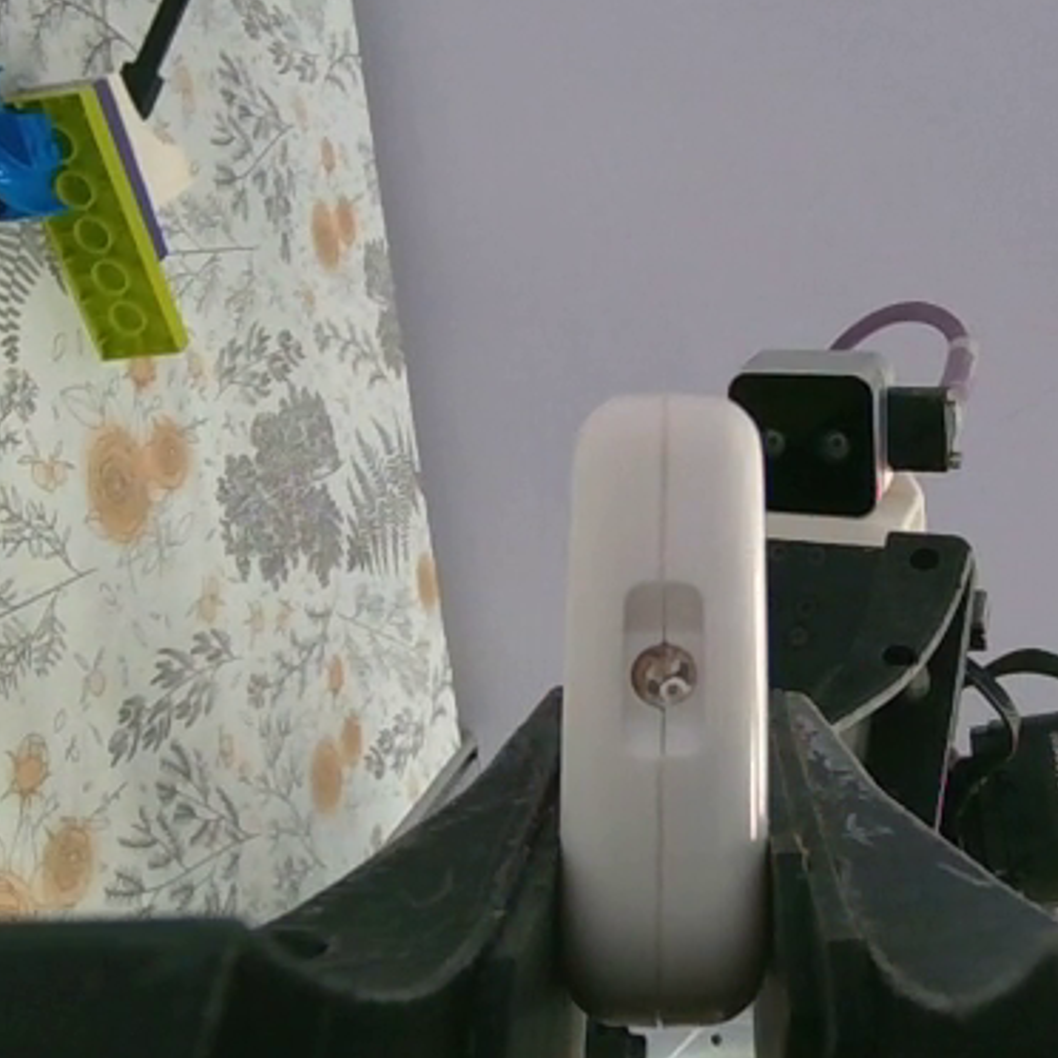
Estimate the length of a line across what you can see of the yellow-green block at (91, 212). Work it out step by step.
Real size ≈ 9.5 cm
Edges: (50, 92), (141, 355)
Size in pixels = √((141 - 50)² + (355 - 92)²) = 278 px
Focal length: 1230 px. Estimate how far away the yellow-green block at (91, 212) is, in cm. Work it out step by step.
Depth = focal length × real size / size in pixels = 1230 × 9.5 / 278 = 42.0 cm
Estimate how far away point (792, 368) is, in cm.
33.1
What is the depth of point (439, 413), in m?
0.85
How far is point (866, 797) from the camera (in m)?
0.11
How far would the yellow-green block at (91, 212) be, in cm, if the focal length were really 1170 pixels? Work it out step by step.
Depth = focal length × real size / size in pixels = 1170 × 9.5 / 278 = 40.0 cm
